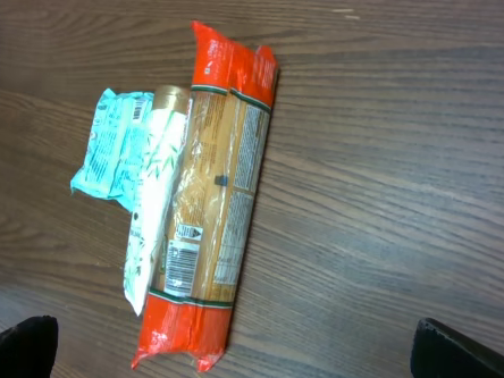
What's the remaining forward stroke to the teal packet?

Around 28.7 centimetres forward.

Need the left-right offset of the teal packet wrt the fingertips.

Around 13.1 centimetres left.

